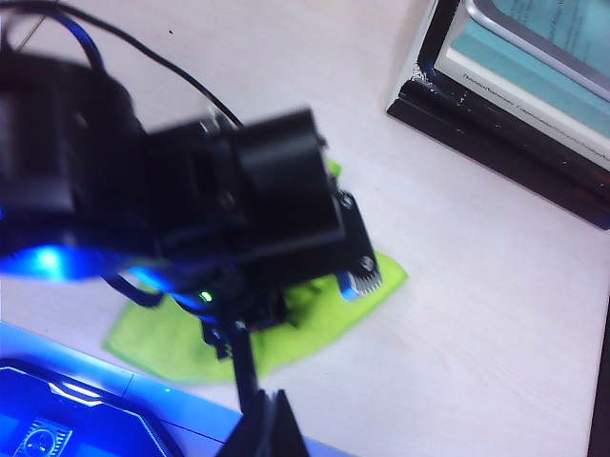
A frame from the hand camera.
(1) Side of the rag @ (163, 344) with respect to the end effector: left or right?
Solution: Left
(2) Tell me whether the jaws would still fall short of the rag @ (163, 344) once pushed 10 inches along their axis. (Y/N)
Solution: N
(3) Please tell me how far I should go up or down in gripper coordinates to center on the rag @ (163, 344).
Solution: Down 7.1 inches
